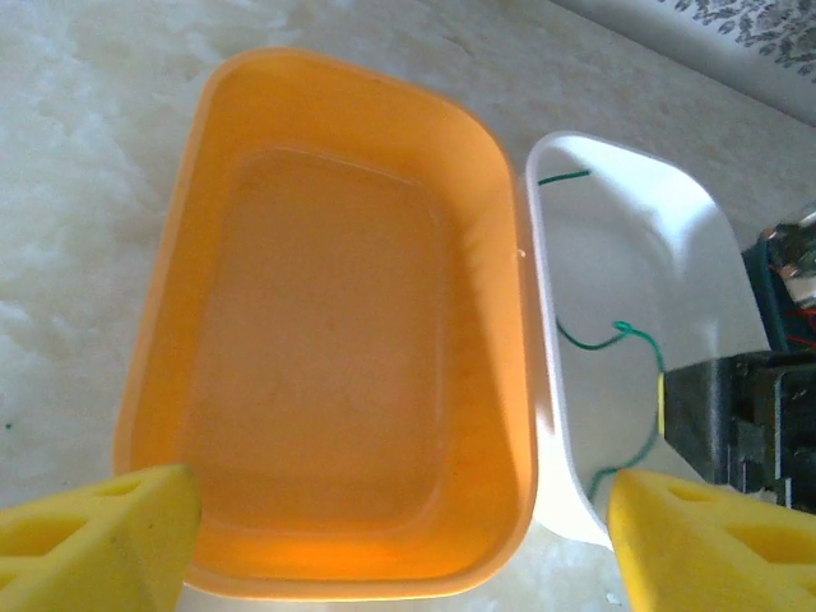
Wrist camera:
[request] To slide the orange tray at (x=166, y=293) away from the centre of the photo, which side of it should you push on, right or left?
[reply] Right
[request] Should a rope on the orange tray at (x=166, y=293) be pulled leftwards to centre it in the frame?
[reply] No
